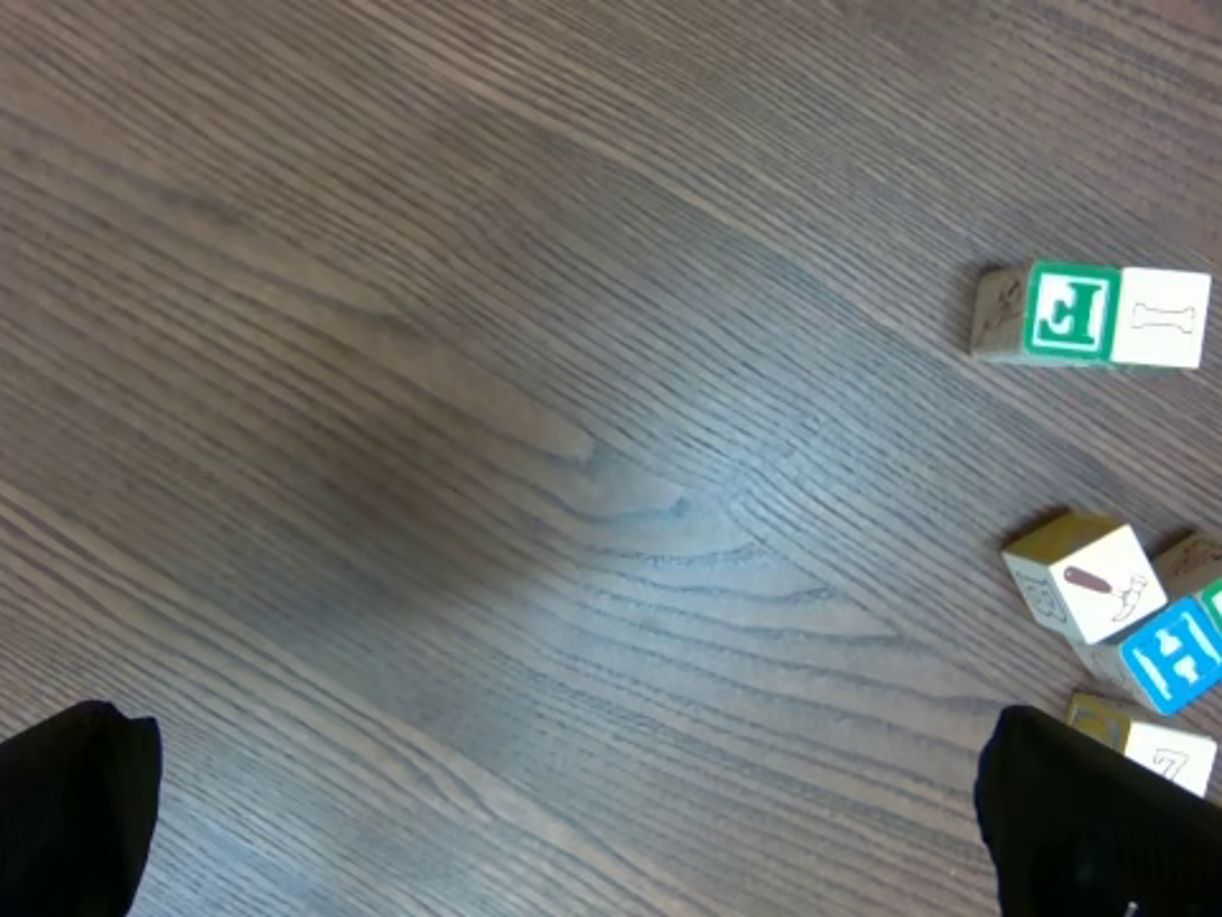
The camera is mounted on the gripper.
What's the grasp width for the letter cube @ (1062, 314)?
Around 30 millimeters.
